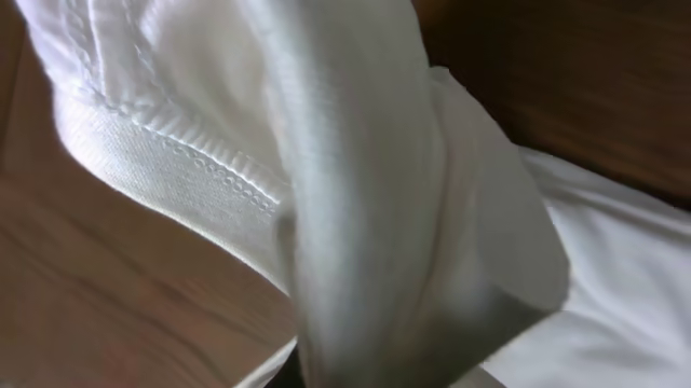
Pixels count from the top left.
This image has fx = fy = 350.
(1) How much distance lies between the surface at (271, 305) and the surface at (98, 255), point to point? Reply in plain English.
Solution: Estimated: 0.222 m.
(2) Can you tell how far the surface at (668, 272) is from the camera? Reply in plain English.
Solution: I'd estimate 0.207 m.
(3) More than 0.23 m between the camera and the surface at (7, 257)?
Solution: Yep.
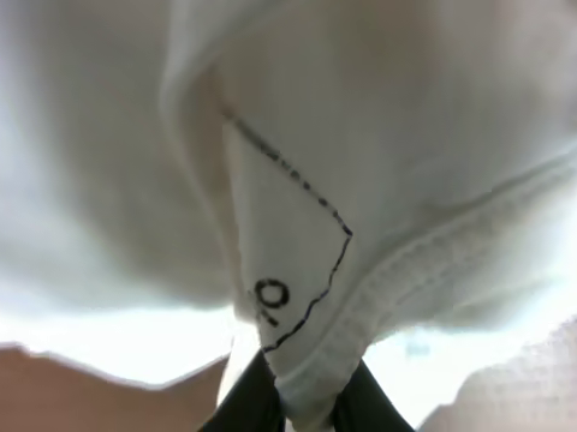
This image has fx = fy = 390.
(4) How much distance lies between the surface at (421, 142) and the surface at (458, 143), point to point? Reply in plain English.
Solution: Estimated: 0.011 m.
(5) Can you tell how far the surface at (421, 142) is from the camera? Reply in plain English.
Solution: I'd estimate 0.113 m.
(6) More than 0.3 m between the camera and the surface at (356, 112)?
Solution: Nope.
